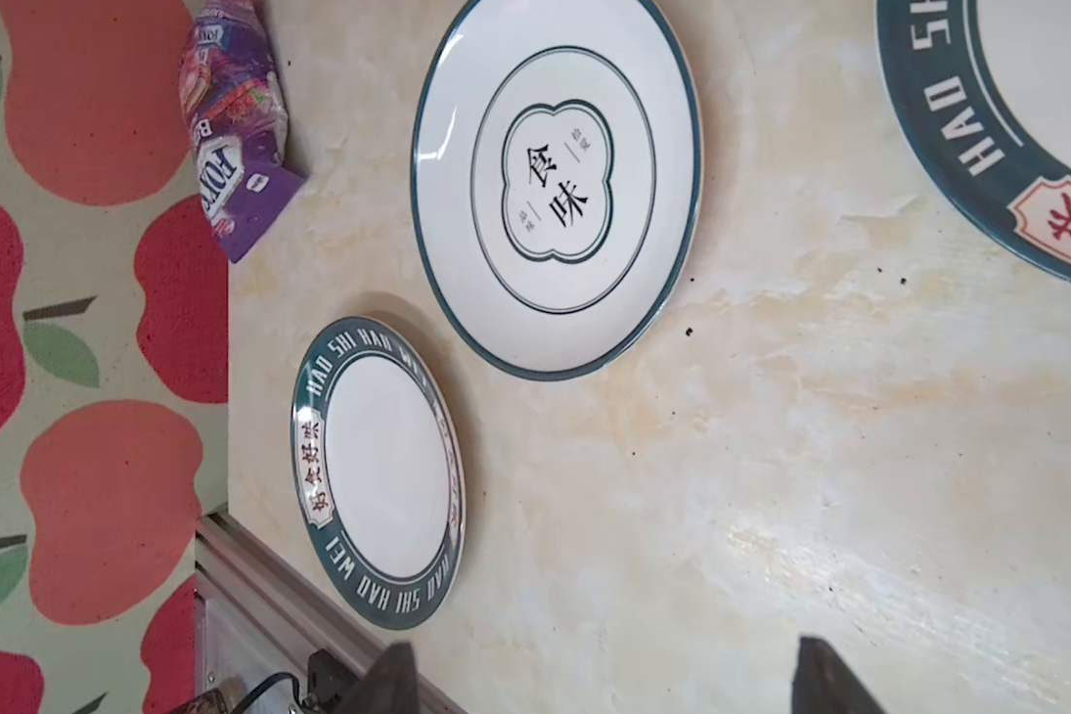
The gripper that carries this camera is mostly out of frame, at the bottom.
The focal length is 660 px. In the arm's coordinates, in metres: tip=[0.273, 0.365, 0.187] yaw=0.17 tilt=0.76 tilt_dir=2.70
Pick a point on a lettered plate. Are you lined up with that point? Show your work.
Lettered plate: pixel (374, 436)
Where the gripper would land, going straight down: (900, 442)
Offset right in the picture ≈ -0.311 m
Offset up in the picture ≈ -0.046 m
Picture right, in the arm's axes = (cos(yaw), sin(yaw)) = (cos(0.17), sin(0.17)) = (0.986, 0.169)
Picture up, in the arm's axes = (-sin(yaw), cos(yaw)) = (-0.169, 0.986)
Move = offset right × picture right + offset up × picture up = -0.311 × (0.986, 0.169) + (-0.046) × (-0.169, 0.986) = (-0.299, -0.098) m
New position = tip + move = (0.273, 0.365) + (-0.299, -0.098) = (-0.026, 0.267) m
Length of the move = √((-0.299)² + (-0.098)²) = 0.315 m
Lined up (within 0.02 m)? 0.315 ≥ 0.02, so no
